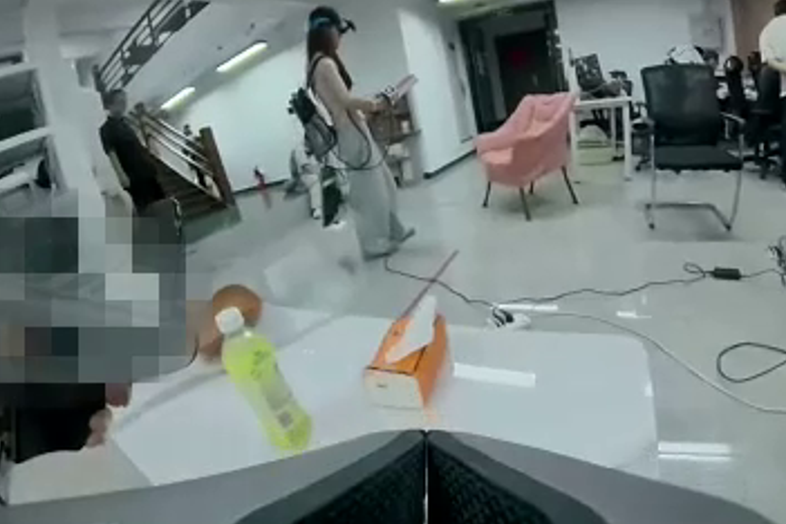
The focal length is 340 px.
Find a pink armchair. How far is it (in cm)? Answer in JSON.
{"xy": [529, 146], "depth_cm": 216.7}
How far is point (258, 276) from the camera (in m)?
2.404
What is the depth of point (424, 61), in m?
4.335
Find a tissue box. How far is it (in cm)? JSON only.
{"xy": [406, 381], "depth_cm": 43.9}
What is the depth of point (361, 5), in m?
3.842
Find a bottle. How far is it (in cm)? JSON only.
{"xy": [251, 361], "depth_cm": 36.4}
